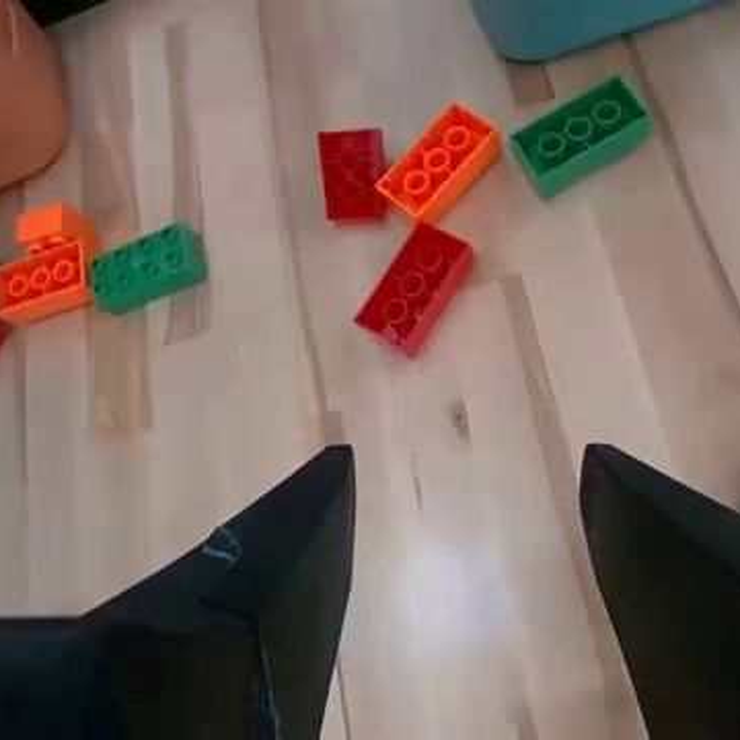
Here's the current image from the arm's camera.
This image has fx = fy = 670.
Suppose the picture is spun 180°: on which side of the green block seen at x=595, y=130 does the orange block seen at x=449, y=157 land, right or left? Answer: Right.
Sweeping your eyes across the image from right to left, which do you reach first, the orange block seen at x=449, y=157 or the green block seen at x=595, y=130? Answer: The green block.
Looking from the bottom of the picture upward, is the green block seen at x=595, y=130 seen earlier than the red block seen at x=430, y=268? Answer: No.
